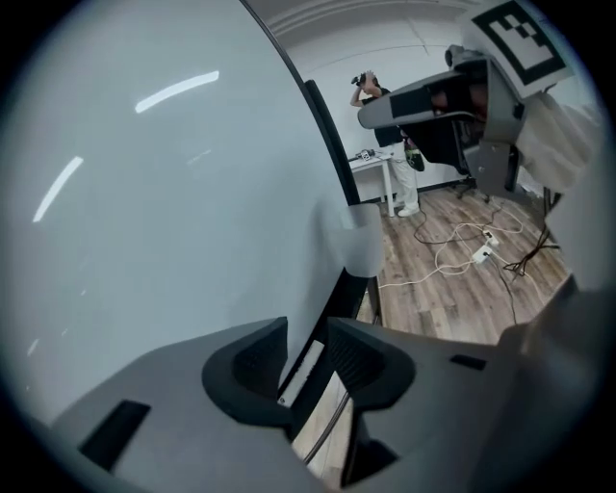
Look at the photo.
Depth reading at the thin white strip at (302, 371), in millimeters? Leave out the unit.
=> 155
Point (207, 130) is how far from the camera, in millimeters? Leave out the unit.
=> 83
Straight-line distance, the thin white strip at (302, 371) to point (280, 287), in millimeters? Leave out the unit.
=> 121
Taking depth into account, what's the distance between point (364, 144) and point (255, 284), in millimeters? Leave out the unit.
=> 2406
